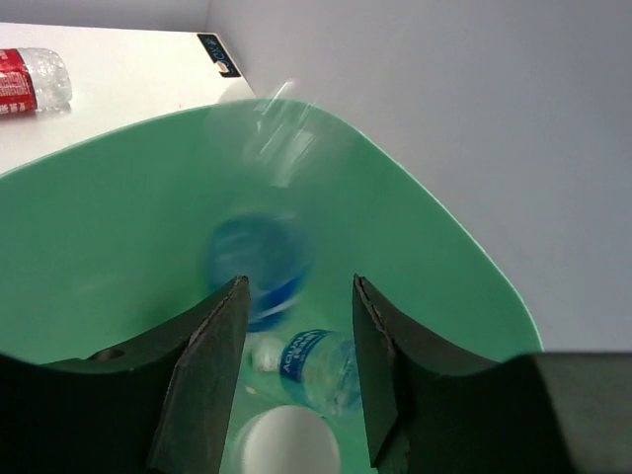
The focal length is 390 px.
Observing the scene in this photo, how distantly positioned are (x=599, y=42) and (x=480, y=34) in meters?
0.09

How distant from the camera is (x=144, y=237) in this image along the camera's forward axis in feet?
0.69

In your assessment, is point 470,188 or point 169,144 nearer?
point 169,144

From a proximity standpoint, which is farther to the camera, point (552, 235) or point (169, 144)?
point (552, 235)

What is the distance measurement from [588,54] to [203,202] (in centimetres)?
29.0

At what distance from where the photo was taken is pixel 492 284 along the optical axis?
0.21m

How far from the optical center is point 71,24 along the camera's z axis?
581 millimetres

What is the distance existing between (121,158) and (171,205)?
4.6 centimetres

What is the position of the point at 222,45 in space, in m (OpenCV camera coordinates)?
(-0.162, -0.340, 0.662)

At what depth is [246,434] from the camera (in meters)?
0.15

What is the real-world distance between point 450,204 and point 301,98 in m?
0.27

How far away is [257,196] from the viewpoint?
0.825ft

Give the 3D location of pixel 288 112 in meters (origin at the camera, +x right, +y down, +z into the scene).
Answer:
(-0.016, -0.074, 0.218)

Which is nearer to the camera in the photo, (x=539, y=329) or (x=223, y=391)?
(x=223, y=391)

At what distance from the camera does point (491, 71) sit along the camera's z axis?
332mm

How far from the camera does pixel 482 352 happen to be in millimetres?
214

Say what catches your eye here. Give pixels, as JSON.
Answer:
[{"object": "blue-labelled bottle", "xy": [252, 267]}]

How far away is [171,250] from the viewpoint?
0.771 feet
